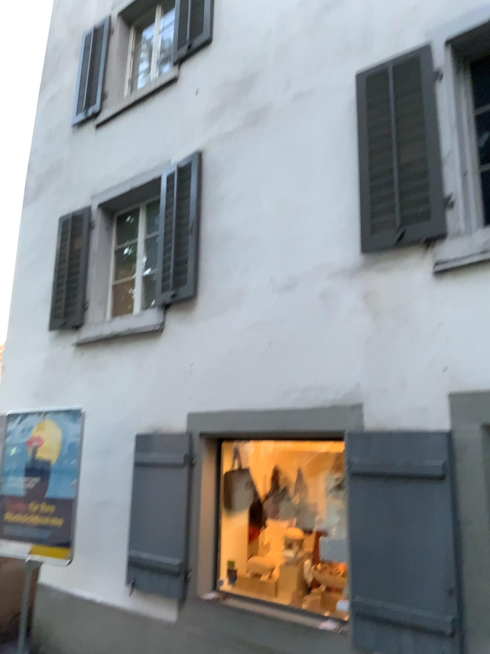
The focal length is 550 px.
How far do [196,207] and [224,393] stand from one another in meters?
1.72

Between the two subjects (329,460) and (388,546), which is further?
(329,460)

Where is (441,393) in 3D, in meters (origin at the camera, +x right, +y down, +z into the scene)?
(1.13, 0.42, 3.13)

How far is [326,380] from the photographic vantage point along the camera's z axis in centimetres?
367

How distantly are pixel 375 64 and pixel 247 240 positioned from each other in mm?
1596

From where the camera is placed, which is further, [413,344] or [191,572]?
[191,572]

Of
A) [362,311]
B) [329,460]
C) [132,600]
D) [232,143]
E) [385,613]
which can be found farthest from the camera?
[232,143]

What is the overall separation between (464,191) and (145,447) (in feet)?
10.3

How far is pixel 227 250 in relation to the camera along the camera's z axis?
15.1ft

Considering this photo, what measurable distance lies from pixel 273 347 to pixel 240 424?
628mm

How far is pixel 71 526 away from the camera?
4.60 meters

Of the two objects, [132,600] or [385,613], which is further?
[132,600]

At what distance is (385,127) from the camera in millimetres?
3701

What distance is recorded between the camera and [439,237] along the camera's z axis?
11.1 feet

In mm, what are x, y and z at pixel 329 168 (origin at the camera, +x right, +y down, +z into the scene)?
(629, -1116, 4035)

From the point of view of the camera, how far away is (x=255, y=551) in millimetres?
4445

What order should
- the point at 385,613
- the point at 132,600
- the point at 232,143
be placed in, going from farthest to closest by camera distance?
the point at 232,143 → the point at 132,600 → the point at 385,613

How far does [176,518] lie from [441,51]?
3862mm

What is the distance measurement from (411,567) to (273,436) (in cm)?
135

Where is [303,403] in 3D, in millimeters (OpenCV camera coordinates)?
(409, 573, 3746)

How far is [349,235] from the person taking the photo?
3814 mm

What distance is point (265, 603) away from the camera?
3.85 m

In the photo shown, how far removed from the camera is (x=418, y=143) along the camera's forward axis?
3527 mm
